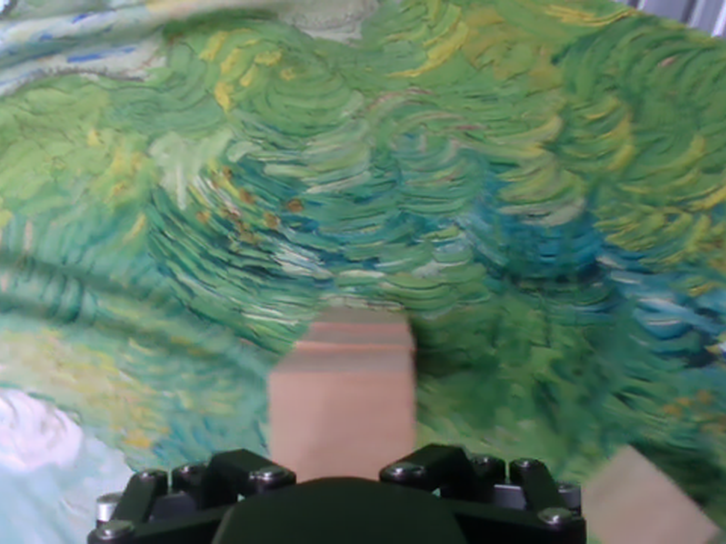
The distance between the camera and point (138, 30) comes out to 50 centimeters.
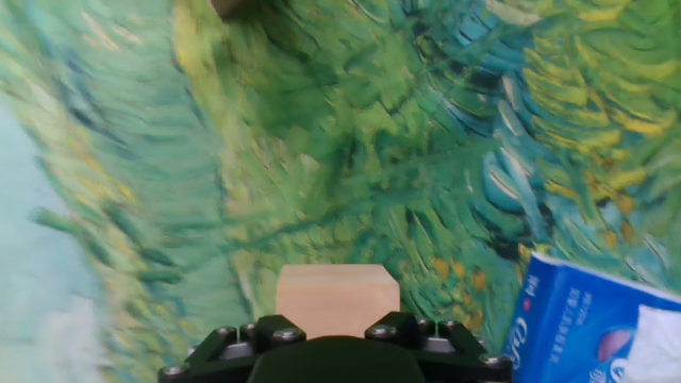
The distance between the camera and point (19, 325) comes out to 29 centimeters.
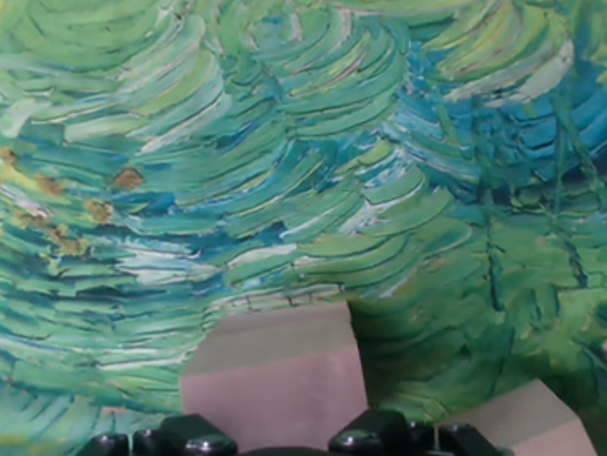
The distance between the camera and point (240, 55) comes out to 35 centimeters.
